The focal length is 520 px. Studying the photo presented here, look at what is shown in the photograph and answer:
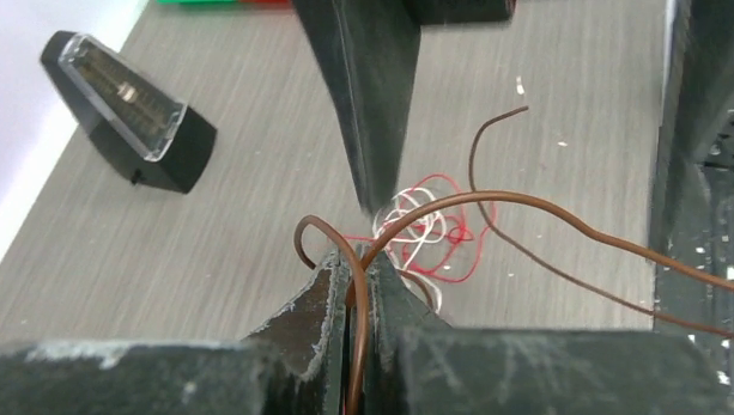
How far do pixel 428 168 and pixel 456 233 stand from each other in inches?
3.29

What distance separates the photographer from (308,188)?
58.4cm

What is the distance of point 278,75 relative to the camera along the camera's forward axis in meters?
0.659

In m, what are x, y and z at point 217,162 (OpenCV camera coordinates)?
(-0.180, -0.055, 0.620)

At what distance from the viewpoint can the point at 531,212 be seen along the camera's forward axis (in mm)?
531

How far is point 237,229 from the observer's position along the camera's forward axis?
0.577 meters

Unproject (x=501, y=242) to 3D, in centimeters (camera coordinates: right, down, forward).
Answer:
(13.5, 3.5, 52.3)

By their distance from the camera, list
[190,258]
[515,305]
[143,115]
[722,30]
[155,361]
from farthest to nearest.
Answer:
[190,258]
[143,115]
[515,305]
[722,30]
[155,361]

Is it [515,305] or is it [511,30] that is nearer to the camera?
[515,305]

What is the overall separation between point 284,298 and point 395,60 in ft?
1.286

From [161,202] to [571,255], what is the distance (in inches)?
18.01

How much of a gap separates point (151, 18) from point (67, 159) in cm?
24.1

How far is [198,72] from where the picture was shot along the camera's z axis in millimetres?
684

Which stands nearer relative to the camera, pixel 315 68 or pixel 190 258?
pixel 190 258

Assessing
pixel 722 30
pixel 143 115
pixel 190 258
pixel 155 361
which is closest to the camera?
pixel 155 361

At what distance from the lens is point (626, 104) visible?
563mm

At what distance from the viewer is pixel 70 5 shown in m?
0.673

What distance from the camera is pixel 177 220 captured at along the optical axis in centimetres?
59.5

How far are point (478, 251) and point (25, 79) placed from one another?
584mm

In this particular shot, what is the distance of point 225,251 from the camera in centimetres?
56.9

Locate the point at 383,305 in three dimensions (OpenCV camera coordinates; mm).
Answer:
(3, 18, 96)

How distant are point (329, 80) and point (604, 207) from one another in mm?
437

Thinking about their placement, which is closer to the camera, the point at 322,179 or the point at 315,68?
the point at 322,179
